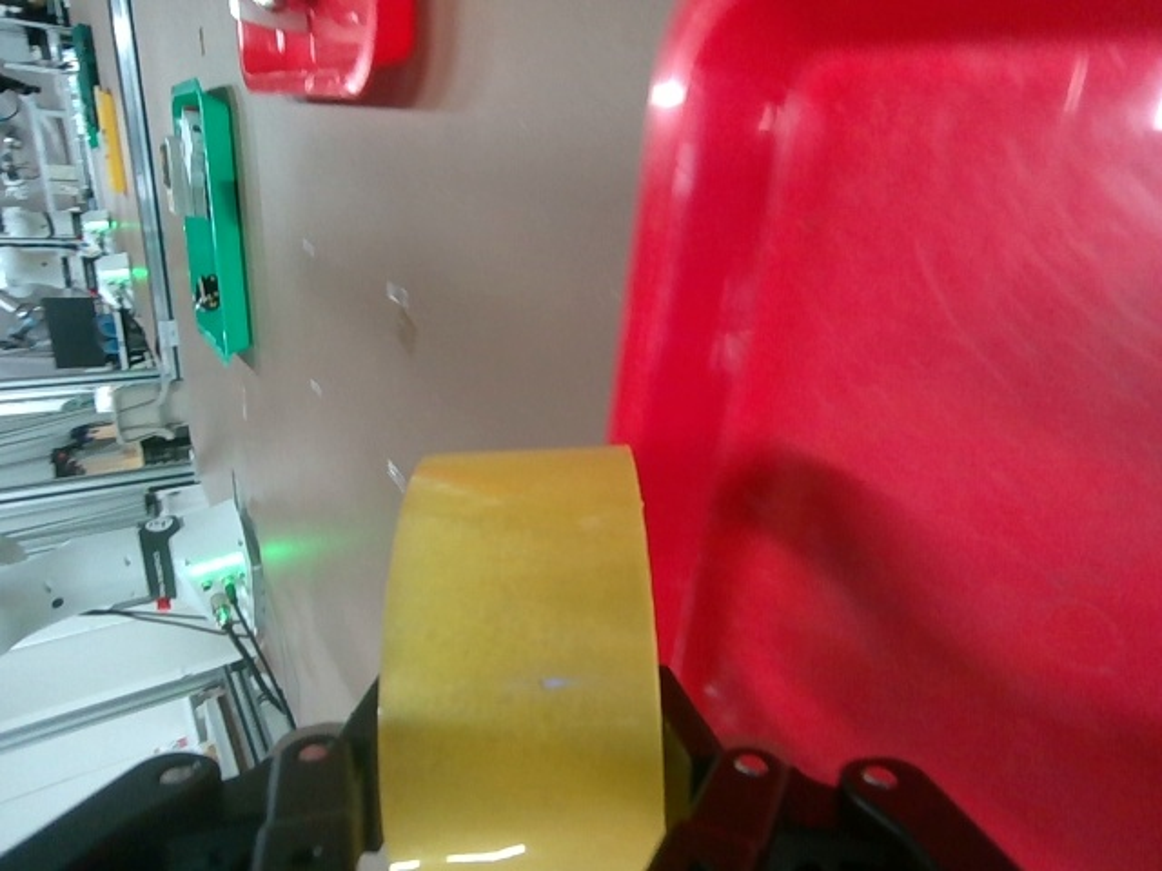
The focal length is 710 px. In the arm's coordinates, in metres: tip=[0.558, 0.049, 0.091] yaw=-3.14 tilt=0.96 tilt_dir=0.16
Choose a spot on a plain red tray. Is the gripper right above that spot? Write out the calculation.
Plain red tray: at (890, 407)
Where the gripper would land: (792, 587)
Gap right in the image ≈ 0.027 m
Gap up in the image ≈ 0.061 m
Image right, in the arm's axes = (cos(yaw), sin(yaw)) = (cos(-3.14), sin(-3.14)) = (-1.000, -0.002)
Image up, in the arm's axes = (-sin(yaw), cos(yaw)) = (0.002, -1.000)
Move = gap right × image right + gap up × image up = 0.027 × (-1.000, -0.002) + 0.061 × (0.002, -1.000) = (-0.027, -0.061) m
Goal = tip + move = (0.558, 0.049) + (-0.027, -0.061) = (0.531, -0.012) m
Distance to move = √((-0.027)² + (-0.061)²) = 0.067 m
Lined up (within 0.02 m)? 0.067 ≥ 0.02, so no
